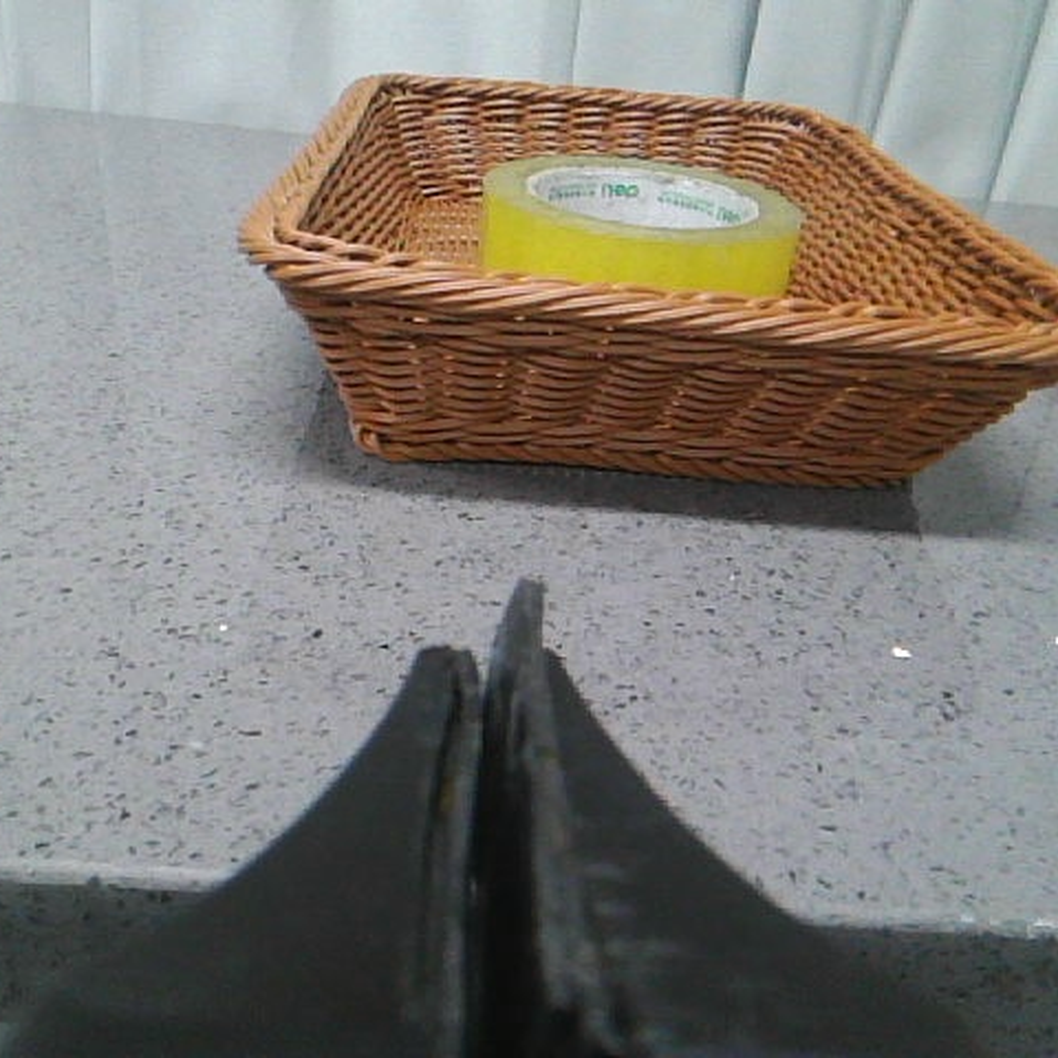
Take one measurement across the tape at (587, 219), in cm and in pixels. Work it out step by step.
Physical size ≈ 10.3 cm
Opposite edges: (483, 209), (797, 236)
Size in the image = √((797 - 483)² + (236 - 209)²) = 315 px
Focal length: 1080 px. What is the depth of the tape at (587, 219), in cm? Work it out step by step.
Distance from the camera = focal length × physical size / size in the image = 1080 × 10.3 / 315 = 35.3 cm
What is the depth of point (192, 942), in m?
0.058
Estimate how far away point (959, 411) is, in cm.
29.8
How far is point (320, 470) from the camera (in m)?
0.311
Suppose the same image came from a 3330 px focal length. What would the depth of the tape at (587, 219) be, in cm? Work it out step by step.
Distance from the camera = focal length × physical size / size in the image = 3330 × 10.3 / 315 = 108.9 cm
